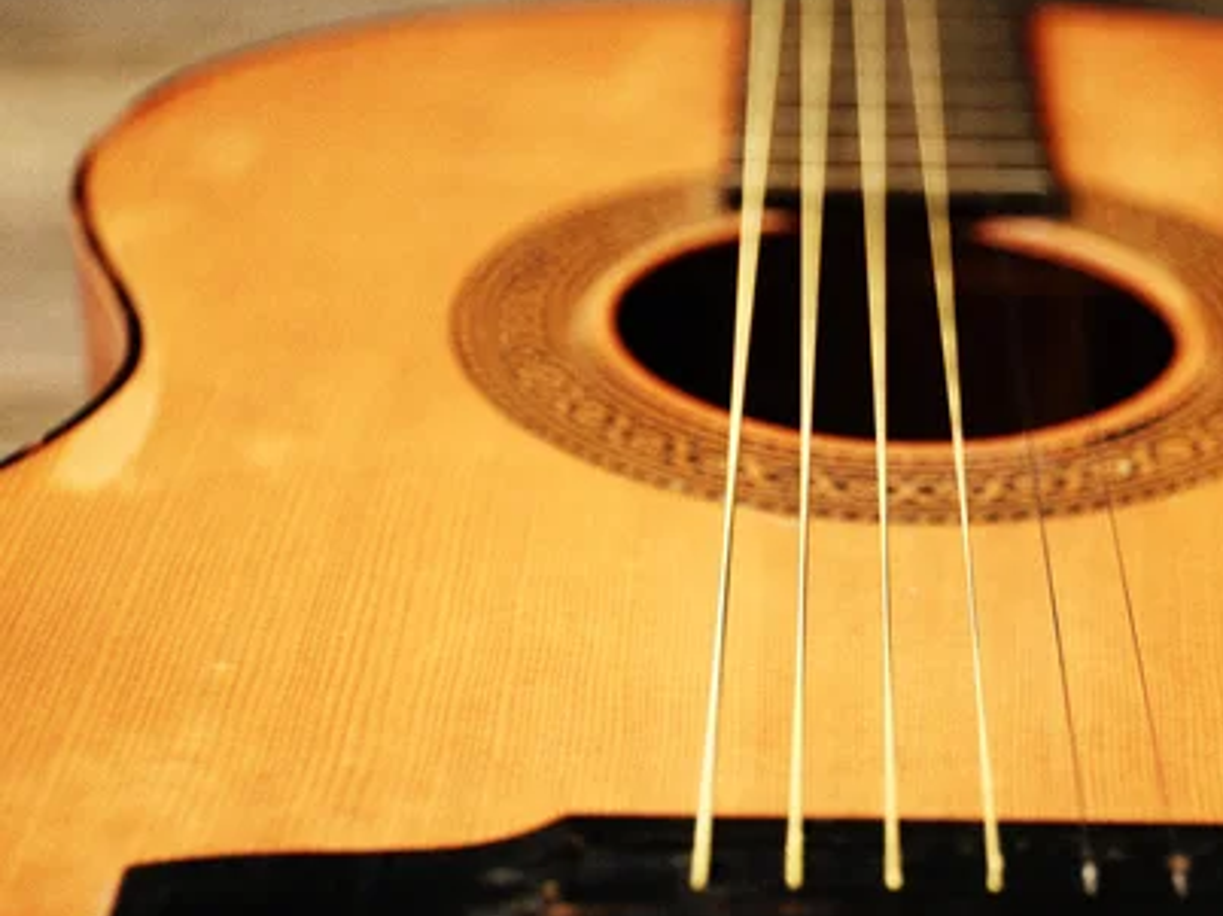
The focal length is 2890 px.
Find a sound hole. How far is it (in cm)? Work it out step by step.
Pixel: (999, 336)
Opposite edges: (616, 324), (1169, 354)
Span in pixels = √((1169 − 616)² + (354 − 324)²) = 554 px
Actual span ≈ 8.9 cm
Depth = focal length × actual span / span in pixels = 2890 × 8.9 / 554 = 46.4 cm
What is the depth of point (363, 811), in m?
0.33
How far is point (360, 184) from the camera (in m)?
0.46
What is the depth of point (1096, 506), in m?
0.39
